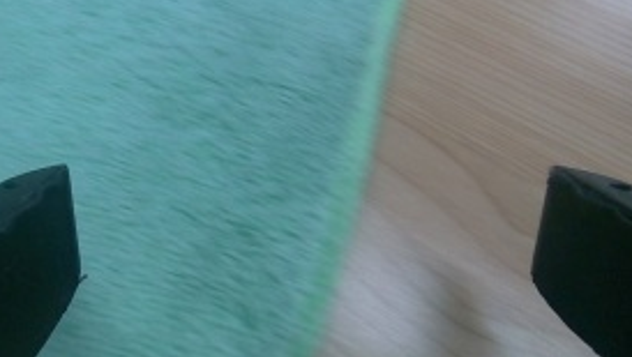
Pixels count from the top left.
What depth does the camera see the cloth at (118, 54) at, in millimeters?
149 millimeters
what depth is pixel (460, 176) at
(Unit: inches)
5.5 inches
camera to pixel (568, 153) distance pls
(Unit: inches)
5.7 inches
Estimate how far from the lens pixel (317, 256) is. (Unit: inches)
5.0 inches
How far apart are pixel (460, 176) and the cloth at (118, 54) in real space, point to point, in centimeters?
10.7 centimeters
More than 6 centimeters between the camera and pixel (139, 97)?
yes
